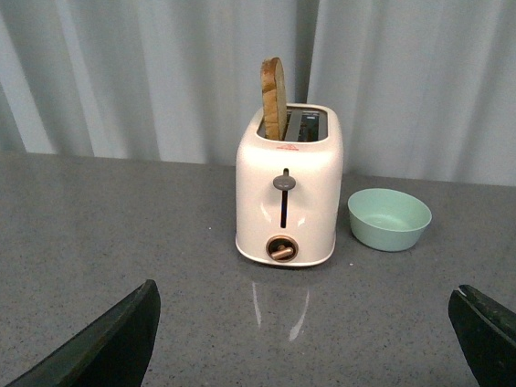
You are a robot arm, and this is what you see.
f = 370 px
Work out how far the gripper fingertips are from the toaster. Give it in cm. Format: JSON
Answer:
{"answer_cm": 28.8}
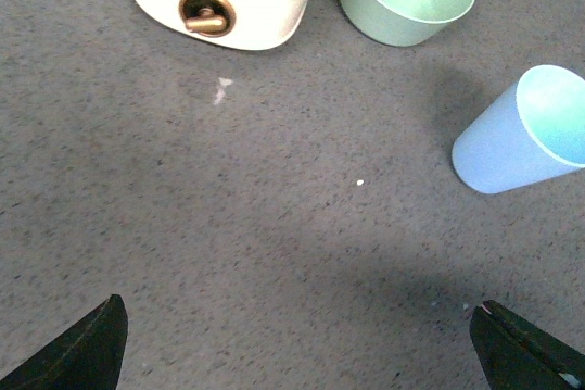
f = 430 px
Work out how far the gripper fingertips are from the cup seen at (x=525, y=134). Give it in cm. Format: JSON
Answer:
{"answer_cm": 25.0}
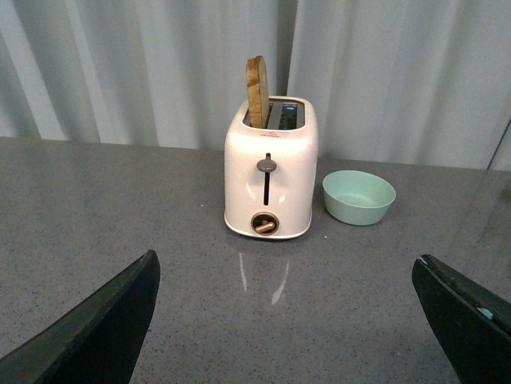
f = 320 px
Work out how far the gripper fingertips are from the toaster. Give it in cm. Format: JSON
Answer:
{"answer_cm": 28.5}
